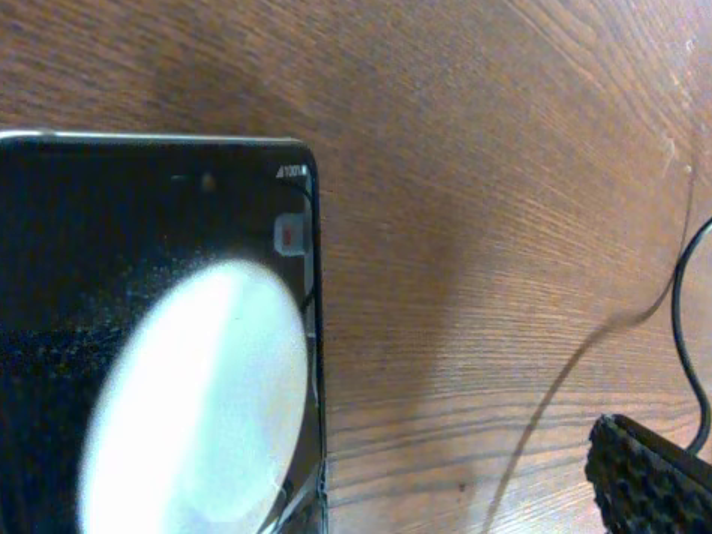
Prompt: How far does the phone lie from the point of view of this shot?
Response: 6.1 cm

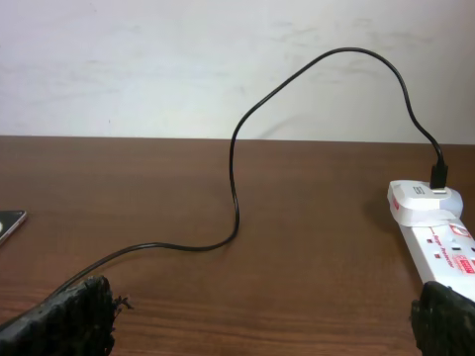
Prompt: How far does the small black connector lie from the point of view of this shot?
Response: 34.4 cm

